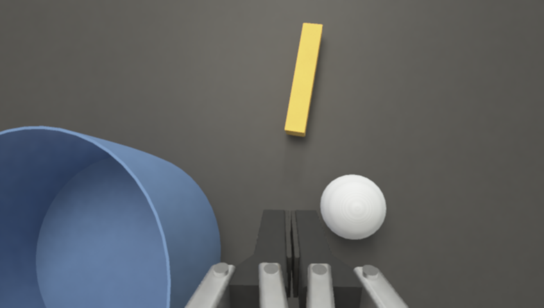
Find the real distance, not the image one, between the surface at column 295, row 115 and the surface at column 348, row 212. roughly 7.4 centimeters
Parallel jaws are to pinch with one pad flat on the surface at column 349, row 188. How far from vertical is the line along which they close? roughly 36 deg
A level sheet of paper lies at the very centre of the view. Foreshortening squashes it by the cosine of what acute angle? roughly 11 deg
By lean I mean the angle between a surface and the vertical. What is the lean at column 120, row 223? roughly 90 deg
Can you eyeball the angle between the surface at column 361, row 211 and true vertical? roughly 81 deg
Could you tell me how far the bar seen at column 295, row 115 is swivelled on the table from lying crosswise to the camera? roughly 80 deg
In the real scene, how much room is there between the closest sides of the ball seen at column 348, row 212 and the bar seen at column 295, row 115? roughly 3.8 centimeters
